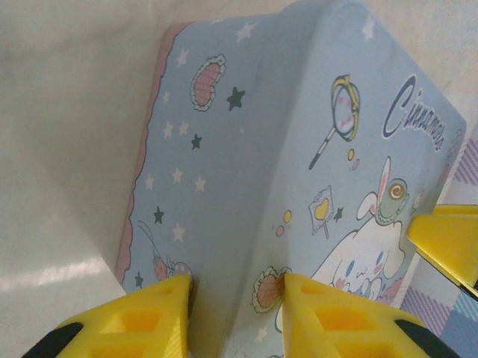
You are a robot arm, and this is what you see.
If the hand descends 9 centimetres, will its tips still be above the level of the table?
No.
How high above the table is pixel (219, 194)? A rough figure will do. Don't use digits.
Five centimetres.
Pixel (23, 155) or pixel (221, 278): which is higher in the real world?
Pixel (221, 278).
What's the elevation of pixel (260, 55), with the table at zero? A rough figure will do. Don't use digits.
Six centimetres.
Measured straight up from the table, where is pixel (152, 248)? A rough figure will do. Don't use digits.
Three centimetres.
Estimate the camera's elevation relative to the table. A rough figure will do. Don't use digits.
Twelve centimetres.
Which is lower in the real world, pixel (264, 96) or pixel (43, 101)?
Pixel (43, 101).
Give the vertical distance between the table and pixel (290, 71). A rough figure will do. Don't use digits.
Seven centimetres.
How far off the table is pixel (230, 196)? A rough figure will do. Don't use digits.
Six centimetres.
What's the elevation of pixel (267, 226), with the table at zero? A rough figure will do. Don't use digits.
Seven centimetres.
